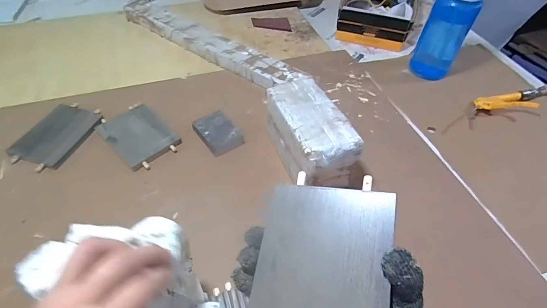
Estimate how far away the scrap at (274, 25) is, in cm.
101.4
